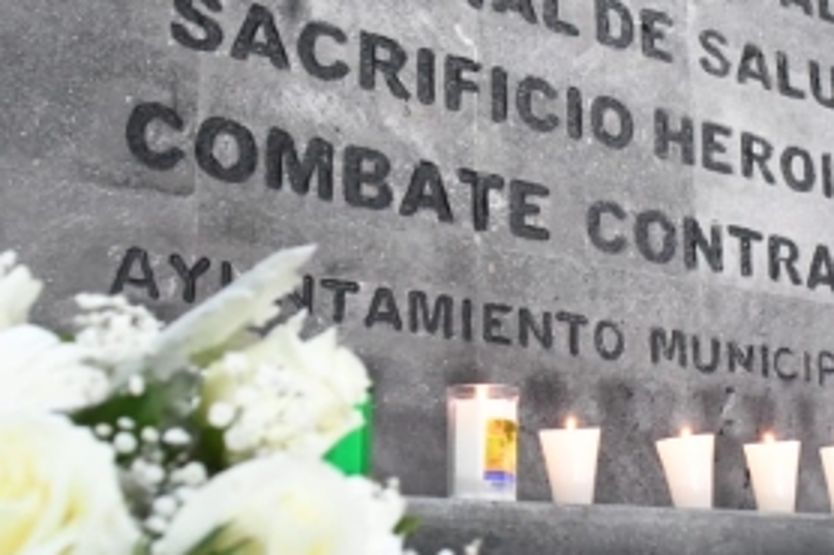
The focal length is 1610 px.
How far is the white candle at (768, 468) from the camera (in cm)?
312.9
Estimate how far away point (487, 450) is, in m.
2.72
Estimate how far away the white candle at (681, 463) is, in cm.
300.4
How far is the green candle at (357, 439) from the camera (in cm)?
206.2
